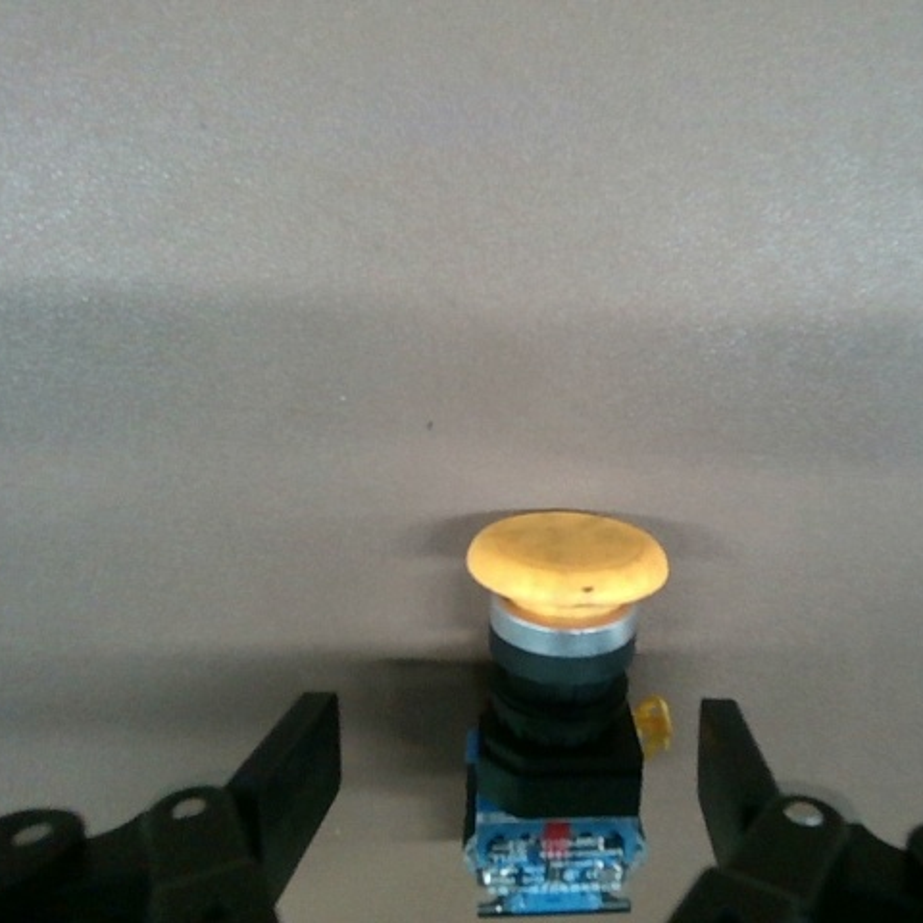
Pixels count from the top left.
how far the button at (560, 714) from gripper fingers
2.9 centimeters.
